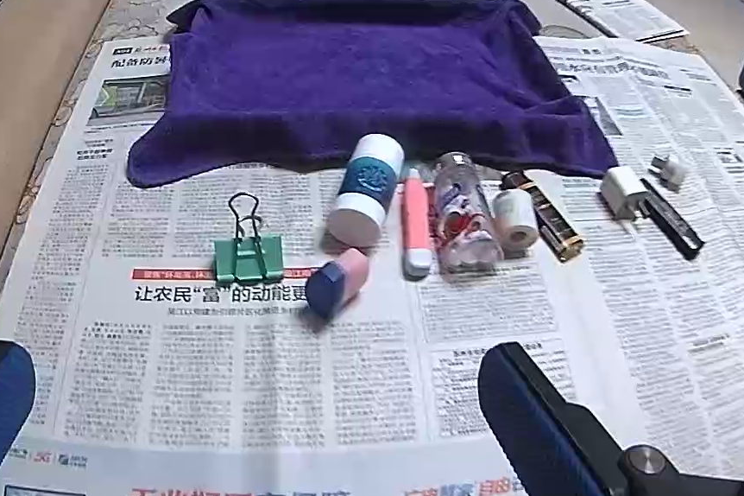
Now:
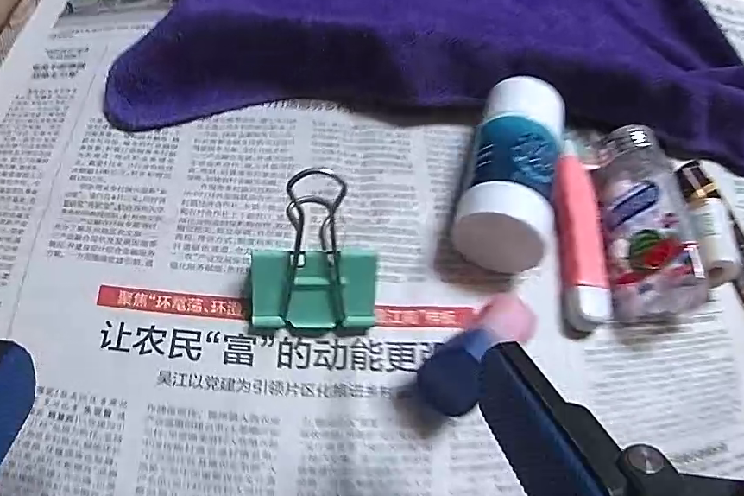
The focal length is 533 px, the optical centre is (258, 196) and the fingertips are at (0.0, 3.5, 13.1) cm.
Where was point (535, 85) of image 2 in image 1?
[380, 138]
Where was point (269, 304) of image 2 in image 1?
[226, 269]
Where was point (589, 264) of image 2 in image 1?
[419, 237]
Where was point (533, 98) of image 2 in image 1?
[378, 145]
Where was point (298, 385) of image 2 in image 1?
[243, 309]
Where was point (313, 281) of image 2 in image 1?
[247, 253]
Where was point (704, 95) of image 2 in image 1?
[519, 125]
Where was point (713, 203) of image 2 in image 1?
[517, 192]
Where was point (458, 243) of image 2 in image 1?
[332, 231]
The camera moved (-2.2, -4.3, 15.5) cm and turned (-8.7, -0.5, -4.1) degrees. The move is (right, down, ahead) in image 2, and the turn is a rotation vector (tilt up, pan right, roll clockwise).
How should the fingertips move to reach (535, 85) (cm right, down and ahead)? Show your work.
In image 1: (380, 138)
Lens distortion: too large to triangulate
Depth ≈ 19.5 cm
Right of the camera ≈ 11.4 cm
Down from the camera ≈ -4.6 cm
Offset = (right, down, depth) - fingertips = (11.4, -4.6, 19.5) - (0.0, 3.5, 13.1) = (11.4, -8.1, 6.4) cm
Between the fingers? no
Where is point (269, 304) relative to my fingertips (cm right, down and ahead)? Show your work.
In image 1: (226, 269)
Lens distortion: small
Without the rotation = (226, 269) rotated by (8.7, 0.5, 4.1) degrees = (229, 185)
Disparity in y = 185 - 304 = -119 px
Pixels from centre = 185 - 196 = -11 px
Depth = (focal length × move down - pixels from centre × move ahead) / disparity = (533 × (-4.3) - (-11) × 15.5) / (-119) = (-2291.9 - (-170.5)) / (-119) = -2121.4 / (-119) = 17.8 cm
Right of the camera = (x - centre x) × depth / focal length = (269 - 258) × 17.8 / 533 = 0.4 cm
Down from the camera = (y - centre y) × depth / focal length = (304 - 196) × 17.8 / 533 = 3.6 cm
Offset = (right, down, depth) - fingertips = (0.4, 3.6, 17.8) - (0.0, 3.5, 13.1) = (0.4, 0.1, 4.7) cm
Between the fingers? no
